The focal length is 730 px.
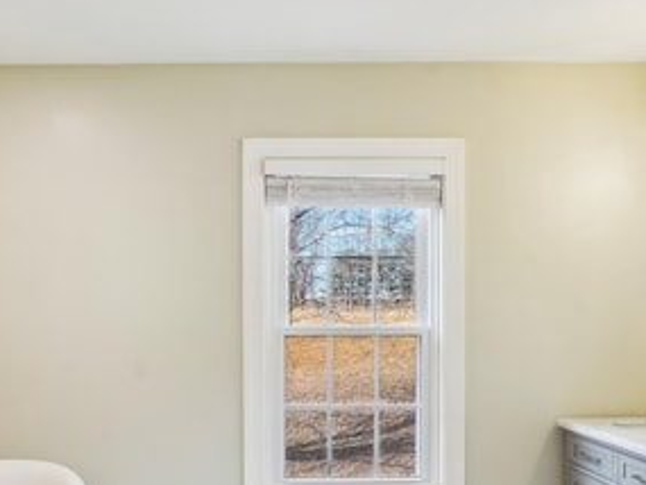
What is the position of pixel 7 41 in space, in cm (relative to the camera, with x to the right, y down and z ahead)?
(-132, -82, 308)

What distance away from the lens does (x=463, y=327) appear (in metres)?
3.31

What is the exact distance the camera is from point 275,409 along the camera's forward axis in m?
3.28

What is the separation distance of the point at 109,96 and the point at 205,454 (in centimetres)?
168

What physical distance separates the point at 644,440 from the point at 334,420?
4.33ft

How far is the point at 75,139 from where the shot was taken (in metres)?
3.32

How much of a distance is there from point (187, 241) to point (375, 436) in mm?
1260

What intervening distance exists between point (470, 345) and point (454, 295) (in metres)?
0.24

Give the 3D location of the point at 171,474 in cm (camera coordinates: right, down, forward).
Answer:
(-69, 106, 317)

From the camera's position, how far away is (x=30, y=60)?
10.8 feet

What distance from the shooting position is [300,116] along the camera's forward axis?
11.1 feet

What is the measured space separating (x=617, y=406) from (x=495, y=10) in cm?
182

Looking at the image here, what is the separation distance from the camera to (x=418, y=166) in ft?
11.1

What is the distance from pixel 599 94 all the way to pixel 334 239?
137 cm

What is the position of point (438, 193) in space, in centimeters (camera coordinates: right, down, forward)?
(52, -21, 338)

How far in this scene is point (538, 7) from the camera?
9.52 feet

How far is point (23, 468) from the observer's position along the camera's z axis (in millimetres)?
2943

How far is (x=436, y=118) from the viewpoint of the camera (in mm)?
3425
